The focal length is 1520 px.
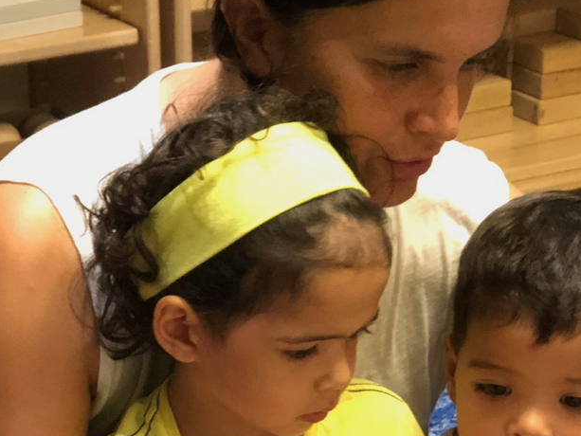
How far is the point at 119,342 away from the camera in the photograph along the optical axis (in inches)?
43.6

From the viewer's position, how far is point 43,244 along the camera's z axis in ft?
3.56

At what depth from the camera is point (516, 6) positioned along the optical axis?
4.20 feet

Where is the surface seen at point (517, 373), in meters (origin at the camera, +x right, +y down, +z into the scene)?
(0.17, 0.12, 1.17)

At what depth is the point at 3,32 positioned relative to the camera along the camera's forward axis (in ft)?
7.70

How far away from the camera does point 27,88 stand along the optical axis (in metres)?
2.76

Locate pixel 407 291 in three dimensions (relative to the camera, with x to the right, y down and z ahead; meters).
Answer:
(0.10, 0.06, 1.27)

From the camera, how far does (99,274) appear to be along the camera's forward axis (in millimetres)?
1098

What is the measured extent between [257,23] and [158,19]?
1323mm

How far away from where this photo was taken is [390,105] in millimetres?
1102

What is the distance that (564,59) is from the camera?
9.88 feet

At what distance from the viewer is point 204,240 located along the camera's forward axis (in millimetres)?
1049

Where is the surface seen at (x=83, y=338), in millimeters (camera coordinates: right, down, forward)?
(-151, 88, 1098)

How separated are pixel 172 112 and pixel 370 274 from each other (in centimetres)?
22

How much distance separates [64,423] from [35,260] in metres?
0.12

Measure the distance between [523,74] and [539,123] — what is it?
4.2 inches

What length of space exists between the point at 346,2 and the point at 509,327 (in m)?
0.27

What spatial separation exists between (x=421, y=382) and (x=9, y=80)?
63.7 inches
